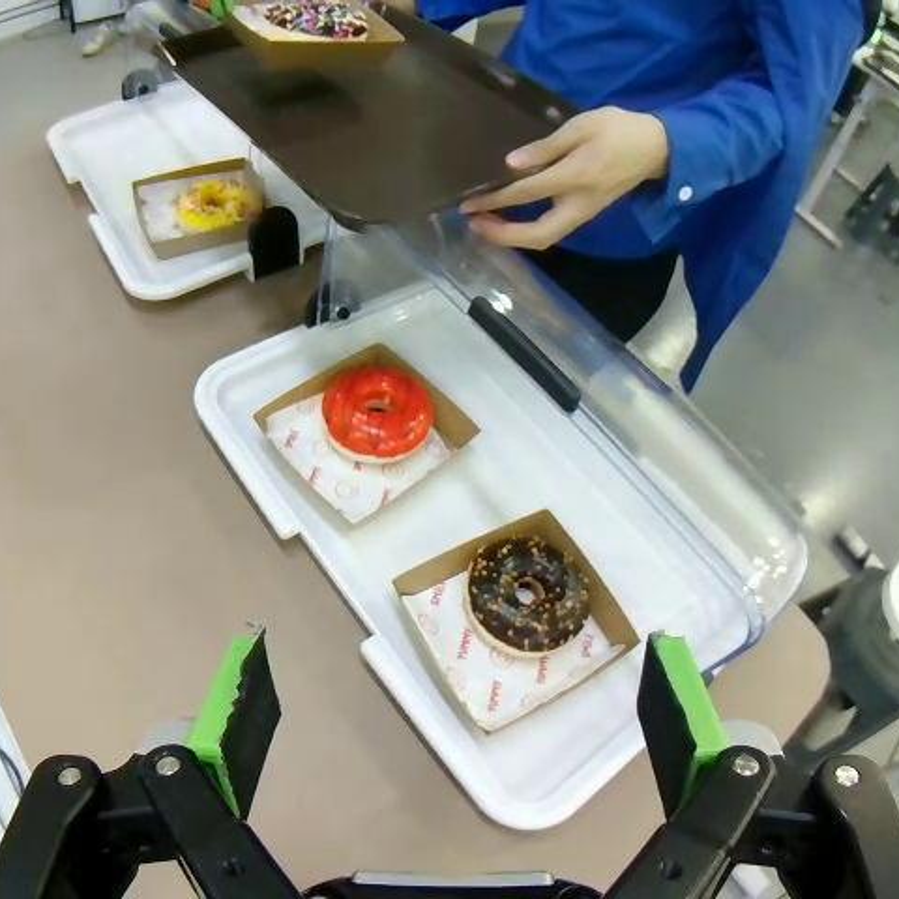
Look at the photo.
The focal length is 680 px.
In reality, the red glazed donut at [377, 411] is 8.8 cm wide.
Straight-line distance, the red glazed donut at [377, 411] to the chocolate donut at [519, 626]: 21.1 cm.
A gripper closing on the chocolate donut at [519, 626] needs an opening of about 9.1 cm.
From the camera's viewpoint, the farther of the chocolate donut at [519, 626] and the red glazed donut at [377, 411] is the red glazed donut.
